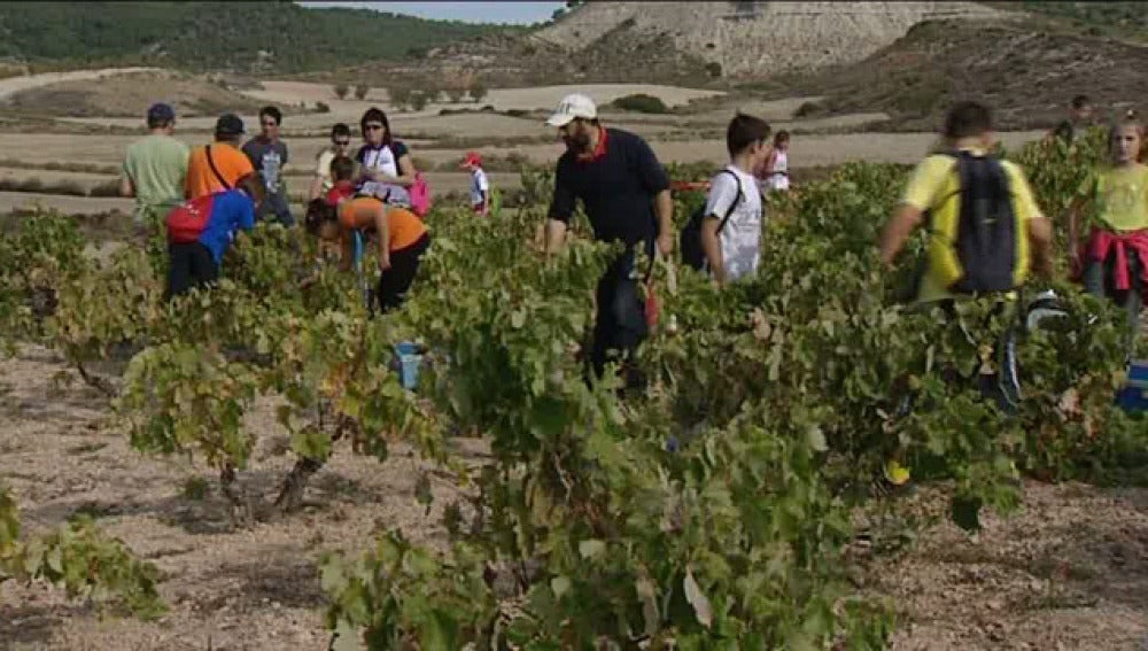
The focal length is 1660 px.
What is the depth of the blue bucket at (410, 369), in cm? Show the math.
Endpoints: (407, 341), (412, 390)
Physical size ~ 22.5 cm
Size in the image = sqrt((412 - 407)**2 + (390 - 341)**2) = 49 px
Depth = focal length * physical size / size in the image = 1660 * 22.5 / 49 = 762.2 cm
